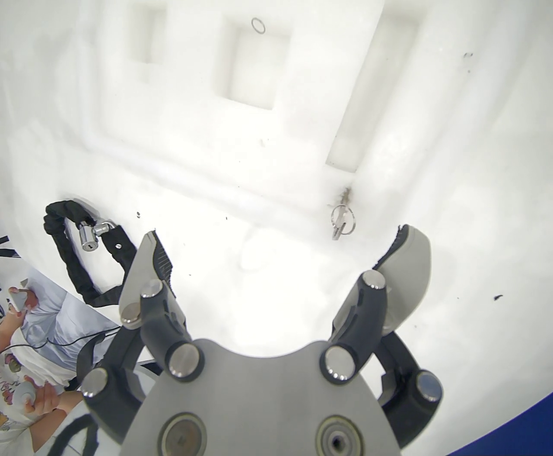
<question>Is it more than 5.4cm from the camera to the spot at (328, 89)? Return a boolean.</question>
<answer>true</answer>
